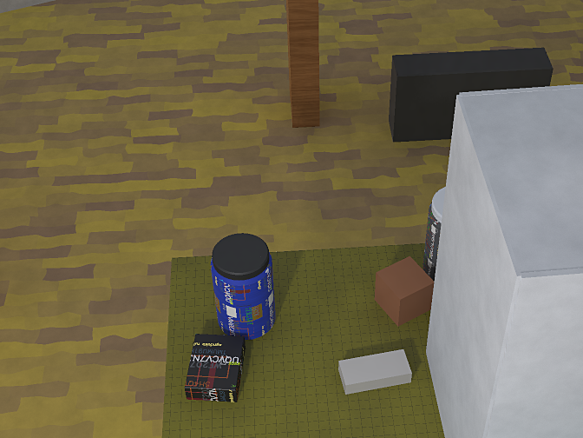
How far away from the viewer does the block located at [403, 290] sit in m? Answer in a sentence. The camera depth at the block located at [403, 290] is 1.34 m.
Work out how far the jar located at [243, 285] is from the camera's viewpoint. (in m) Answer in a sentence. The jar located at [243, 285] has a depth from the camera of 1.27 m.
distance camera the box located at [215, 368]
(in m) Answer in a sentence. The depth of the box located at [215, 368] is 1.29 m.
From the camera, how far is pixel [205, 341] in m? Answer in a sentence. The picture puts pixel [205, 341] at a depth of 1.32 m.
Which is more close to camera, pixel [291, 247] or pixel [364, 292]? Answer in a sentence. Depth-wise, of pixel [291, 247] and pixel [364, 292], the nearer is pixel [364, 292].
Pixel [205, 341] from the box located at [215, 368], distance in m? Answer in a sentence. The estimated distance from the box located at [215, 368] to pixel [205, 341] is 0.05 m.
